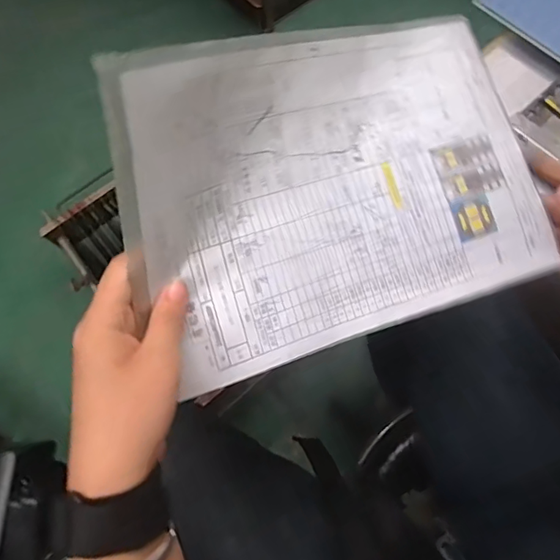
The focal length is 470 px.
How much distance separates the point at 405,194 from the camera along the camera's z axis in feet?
1.119

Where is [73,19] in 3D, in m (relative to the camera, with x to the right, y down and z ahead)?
(-0.903, -1.139, 1.939)

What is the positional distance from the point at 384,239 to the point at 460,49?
0.168 metres

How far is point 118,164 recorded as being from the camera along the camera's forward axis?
0.240 metres

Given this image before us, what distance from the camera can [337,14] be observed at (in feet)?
4.031

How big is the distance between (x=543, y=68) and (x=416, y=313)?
0.476m

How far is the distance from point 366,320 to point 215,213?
0.430 ft

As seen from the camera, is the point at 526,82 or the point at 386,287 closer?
the point at 386,287

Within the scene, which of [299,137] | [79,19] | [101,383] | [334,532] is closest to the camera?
[101,383]

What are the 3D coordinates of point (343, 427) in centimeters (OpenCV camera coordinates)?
(13.2, 28.3, 100.7)

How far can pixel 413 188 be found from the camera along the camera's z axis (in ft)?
1.121

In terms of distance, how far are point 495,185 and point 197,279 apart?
0.758 ft

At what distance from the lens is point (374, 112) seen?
0.338m

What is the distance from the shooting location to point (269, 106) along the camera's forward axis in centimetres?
30.3

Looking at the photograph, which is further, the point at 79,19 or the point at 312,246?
the point at 79,19

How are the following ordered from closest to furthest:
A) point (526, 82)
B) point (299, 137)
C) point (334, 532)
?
point (299, 137) < point (334, 532) < point (526, 82)

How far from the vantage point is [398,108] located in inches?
13.42

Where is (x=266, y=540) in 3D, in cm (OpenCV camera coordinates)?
(-0.9, 23.7, 49.8)

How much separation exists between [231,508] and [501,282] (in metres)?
0.339

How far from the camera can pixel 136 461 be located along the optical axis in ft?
0.880

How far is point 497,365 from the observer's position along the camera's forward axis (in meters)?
0.517

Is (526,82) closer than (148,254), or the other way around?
(148,254)

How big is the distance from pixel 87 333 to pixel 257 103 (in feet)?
0.557
